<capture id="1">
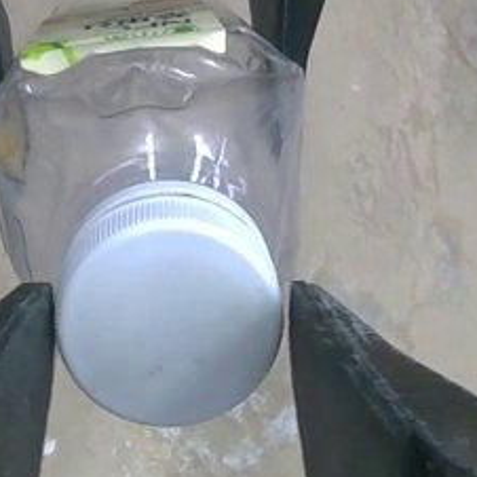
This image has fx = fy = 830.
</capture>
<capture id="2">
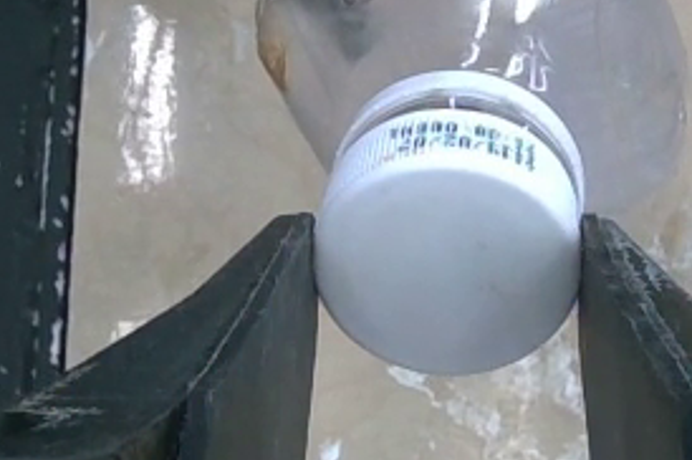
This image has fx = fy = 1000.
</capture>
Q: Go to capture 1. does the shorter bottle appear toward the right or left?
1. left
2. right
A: 1
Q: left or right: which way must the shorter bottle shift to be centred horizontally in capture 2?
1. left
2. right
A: 1
